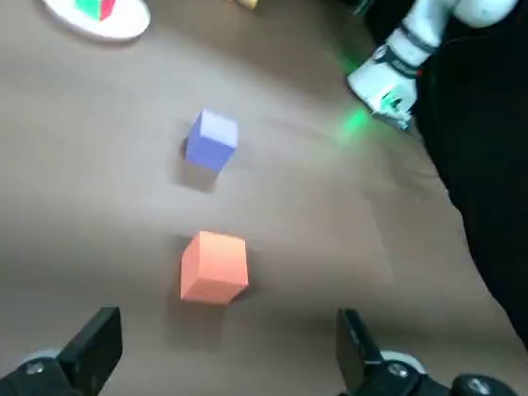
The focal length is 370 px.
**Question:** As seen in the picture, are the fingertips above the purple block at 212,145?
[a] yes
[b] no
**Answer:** [b]

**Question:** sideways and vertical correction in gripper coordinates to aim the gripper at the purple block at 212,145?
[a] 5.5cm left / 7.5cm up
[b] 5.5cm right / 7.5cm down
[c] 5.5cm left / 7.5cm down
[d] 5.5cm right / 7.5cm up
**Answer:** [a]

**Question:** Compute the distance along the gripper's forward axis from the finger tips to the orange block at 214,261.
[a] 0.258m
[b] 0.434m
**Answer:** [a]

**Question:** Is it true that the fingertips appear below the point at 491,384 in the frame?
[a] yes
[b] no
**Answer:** [b]

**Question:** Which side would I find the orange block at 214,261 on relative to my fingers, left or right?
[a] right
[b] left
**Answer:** [b]

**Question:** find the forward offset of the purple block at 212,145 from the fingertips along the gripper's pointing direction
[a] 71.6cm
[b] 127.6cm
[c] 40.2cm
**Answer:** [c]

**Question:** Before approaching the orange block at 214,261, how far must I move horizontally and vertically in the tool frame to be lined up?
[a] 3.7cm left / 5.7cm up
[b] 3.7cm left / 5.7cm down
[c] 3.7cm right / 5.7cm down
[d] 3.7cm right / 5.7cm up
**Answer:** [b]

